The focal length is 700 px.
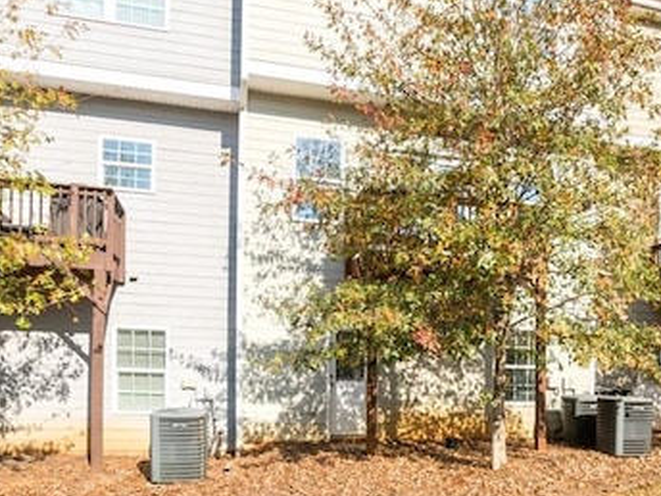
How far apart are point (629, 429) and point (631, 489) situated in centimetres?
220

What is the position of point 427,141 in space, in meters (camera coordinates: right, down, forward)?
(1.30, -1.42, 9.29)

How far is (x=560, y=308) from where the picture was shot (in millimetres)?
9222

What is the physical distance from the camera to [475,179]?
859cm

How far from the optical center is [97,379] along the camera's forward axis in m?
9.94

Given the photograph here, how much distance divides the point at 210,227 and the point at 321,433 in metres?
3.82

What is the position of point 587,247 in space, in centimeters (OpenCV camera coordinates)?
(335, -2, 881)

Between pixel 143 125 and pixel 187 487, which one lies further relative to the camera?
pixel 143 125

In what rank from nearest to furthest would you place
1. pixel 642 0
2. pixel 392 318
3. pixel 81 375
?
pixel 392 318
pixel 81 375
pixel 642 0

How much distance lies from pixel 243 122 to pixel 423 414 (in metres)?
5.70

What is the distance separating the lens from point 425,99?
30.5 ft

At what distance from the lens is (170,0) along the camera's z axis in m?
11.9

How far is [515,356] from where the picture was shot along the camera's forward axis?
12.3 metres

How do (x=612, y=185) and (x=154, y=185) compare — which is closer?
(x=612, y=185)

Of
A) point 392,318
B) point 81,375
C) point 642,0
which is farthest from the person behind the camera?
point 642,0

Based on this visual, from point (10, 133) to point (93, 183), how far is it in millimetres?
3051

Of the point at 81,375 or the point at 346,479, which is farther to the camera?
the point at 81,375

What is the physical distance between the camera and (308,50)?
11.7 meters

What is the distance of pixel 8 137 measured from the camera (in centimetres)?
830

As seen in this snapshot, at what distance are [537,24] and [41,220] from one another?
7.18 m

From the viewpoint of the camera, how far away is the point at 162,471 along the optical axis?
9.42 metres

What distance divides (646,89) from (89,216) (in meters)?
7.73

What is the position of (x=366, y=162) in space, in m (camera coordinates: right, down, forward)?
(0.52, -1.20, 9.87)
